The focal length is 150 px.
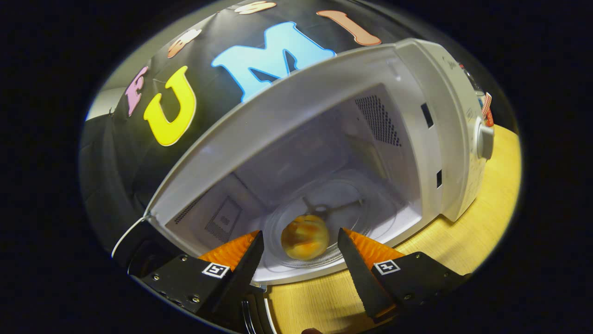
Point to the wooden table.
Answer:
[486, 222]

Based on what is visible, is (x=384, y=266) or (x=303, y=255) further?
(x=303, y=255)

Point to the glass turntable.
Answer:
(356, 204)

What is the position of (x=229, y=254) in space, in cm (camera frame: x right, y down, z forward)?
(-5.2, 6.8, 8.7)

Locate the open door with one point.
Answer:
(139, 253)

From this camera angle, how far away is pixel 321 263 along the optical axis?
0.513 feet

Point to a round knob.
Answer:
[485,141]

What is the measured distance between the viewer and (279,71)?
354 mm

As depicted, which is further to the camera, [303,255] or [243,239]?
[303,255]

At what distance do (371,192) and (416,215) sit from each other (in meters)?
0.088

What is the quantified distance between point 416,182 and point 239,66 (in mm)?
545

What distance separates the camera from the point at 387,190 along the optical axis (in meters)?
0.194

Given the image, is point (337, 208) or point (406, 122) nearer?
point (406, 122)

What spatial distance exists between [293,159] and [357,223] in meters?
0.197

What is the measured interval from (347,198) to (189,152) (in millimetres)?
224

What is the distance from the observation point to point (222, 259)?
7.9 cm

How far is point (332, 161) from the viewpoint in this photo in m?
0.321

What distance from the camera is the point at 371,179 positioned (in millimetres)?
232

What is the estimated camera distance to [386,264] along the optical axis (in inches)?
2.45

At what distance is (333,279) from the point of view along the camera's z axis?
15.3 centimetres

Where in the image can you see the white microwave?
(447, 116)

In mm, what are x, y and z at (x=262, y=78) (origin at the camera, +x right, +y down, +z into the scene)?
(-115, -327, 361)
